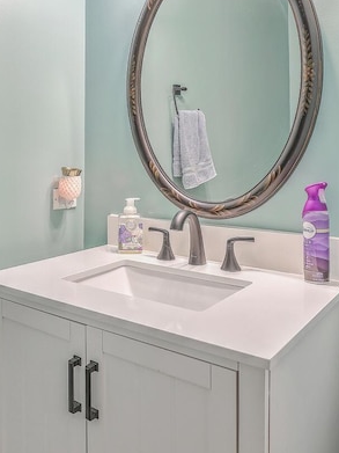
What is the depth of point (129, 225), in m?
1.602
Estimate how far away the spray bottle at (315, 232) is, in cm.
122.5
